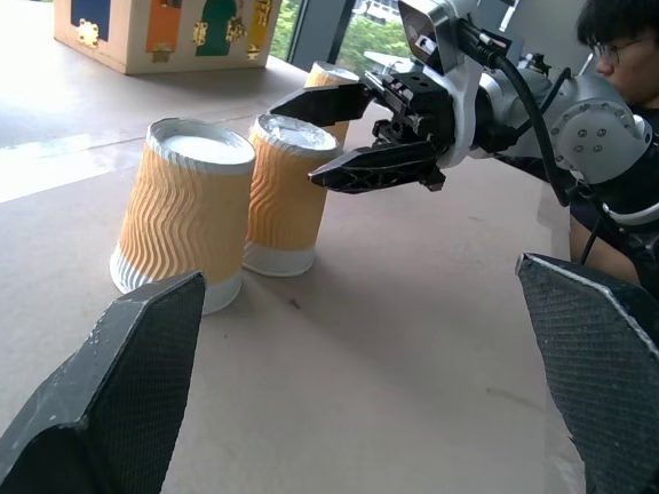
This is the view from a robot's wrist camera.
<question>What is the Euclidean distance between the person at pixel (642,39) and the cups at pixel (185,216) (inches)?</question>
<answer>about 38.7 in</answer>
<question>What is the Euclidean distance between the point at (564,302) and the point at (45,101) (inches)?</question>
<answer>about 17.9 in</answer>
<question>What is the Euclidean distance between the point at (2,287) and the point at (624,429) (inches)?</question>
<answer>about 10.0 in</answer>
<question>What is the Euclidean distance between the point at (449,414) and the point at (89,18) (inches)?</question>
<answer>about 21.0 in</answer>
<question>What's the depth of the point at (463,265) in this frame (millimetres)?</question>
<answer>about 388 mm</answer>
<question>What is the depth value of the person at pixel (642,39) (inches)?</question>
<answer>about 33.4 in</answer>
